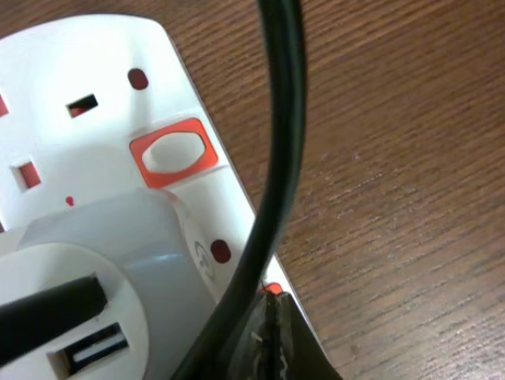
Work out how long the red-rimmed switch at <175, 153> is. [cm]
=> About 2.1 cm
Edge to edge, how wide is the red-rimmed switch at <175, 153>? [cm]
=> About 1.5 cm
